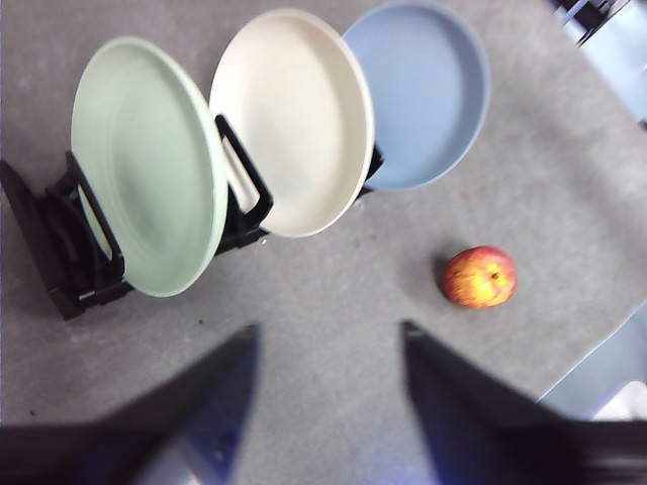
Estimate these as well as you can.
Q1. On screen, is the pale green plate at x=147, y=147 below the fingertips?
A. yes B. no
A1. B

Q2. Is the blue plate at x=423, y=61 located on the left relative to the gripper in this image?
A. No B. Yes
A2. A

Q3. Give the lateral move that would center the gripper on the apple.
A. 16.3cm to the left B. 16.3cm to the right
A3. B

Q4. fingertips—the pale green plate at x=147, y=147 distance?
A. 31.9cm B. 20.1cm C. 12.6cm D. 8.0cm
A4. A

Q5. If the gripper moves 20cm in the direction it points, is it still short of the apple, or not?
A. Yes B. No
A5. A

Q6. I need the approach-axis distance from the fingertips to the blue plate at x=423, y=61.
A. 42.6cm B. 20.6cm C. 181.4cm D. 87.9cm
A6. A

